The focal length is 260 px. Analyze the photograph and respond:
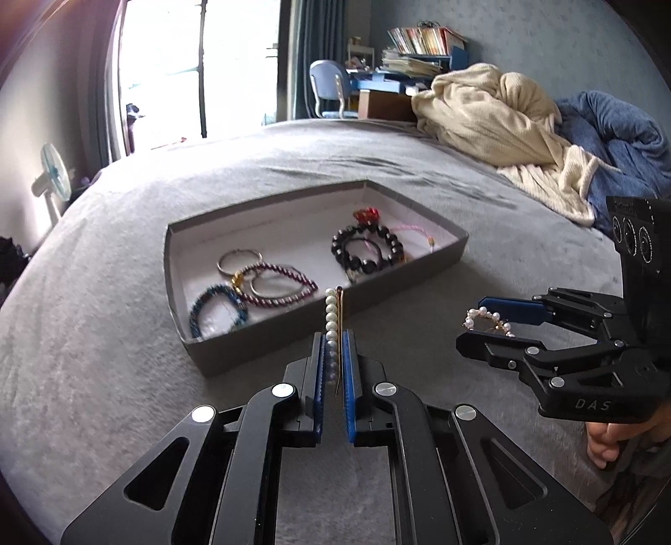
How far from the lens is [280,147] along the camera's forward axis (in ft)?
2.228

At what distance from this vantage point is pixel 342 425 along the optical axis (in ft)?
0.440

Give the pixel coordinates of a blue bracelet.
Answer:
(216,308)

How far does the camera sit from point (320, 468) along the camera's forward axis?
11.1cm

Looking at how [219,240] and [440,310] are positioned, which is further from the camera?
[219,240]

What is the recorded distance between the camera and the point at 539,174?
2.104ft

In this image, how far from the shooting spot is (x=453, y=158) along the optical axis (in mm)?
852

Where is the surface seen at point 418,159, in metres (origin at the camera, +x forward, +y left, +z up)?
(0.711, -0.256, 0.363)

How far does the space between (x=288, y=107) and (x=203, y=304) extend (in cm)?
258.6

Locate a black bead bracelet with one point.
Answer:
(369, 252)

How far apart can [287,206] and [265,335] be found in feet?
0.708

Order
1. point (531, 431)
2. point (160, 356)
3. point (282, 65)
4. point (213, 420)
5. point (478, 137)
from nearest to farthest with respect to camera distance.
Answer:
1. point (213, 420)
2. point (531, 431)
3. point (160, 356)
4. point (478, 137)
5. point (282, 65)

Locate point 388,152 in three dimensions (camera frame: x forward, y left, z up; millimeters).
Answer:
(726, -163, 387)

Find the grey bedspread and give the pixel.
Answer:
[105,377]

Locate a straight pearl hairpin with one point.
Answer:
[332, 323]

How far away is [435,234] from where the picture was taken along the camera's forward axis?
30.6 cm

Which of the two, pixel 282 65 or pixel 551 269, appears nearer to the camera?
pixel 551 269

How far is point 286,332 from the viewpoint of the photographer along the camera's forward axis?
0.555 feet

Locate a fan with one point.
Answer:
(53, 178)

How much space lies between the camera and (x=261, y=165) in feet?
1.750

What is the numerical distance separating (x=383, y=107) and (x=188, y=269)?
1.260m

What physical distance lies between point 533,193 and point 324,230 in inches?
30.30
